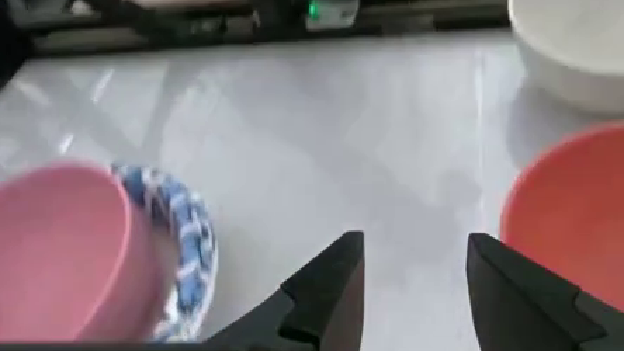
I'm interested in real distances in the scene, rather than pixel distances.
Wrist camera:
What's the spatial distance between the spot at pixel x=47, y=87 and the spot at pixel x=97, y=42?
About 0.078 meters
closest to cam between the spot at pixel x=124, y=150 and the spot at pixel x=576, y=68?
The spot at pixel x=576, y=68
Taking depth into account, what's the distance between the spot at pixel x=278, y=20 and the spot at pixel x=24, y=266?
About 0.305 meters
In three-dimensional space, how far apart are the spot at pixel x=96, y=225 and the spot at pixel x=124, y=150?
About 0.155 meters
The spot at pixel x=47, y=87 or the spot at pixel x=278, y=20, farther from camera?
The spot at pixel x=47, y=87
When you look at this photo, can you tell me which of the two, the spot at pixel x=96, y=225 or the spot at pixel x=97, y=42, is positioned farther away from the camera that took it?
The spot at pixel x=97, y=42
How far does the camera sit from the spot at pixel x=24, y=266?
About 0.323 meters
